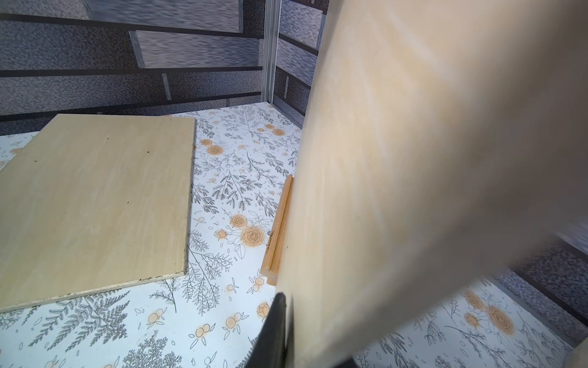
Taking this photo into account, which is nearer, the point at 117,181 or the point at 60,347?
the point at 60,347

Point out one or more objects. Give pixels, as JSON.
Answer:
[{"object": "board", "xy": [413, 159]}]

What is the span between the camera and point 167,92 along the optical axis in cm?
61.4

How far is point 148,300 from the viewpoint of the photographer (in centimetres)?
27.1

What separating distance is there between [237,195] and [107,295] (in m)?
0.232

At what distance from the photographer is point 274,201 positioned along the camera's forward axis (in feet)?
1.437

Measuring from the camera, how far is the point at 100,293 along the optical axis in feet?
0.873

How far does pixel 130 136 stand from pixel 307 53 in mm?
529

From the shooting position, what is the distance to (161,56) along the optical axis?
1.829ft

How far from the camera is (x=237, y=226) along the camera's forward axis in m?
0.375

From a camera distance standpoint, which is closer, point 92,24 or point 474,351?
point 474,351

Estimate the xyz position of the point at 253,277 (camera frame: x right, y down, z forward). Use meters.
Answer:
(-0.067, 0.132, 0.318)

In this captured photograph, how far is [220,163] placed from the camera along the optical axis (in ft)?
1.608

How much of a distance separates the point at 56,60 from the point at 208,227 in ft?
1.635

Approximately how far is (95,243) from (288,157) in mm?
407

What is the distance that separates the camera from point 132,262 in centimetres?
29.5

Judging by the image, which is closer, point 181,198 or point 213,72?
point 181,198

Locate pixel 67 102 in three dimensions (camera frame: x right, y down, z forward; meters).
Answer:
(-0.556, -0.186, 0.497)
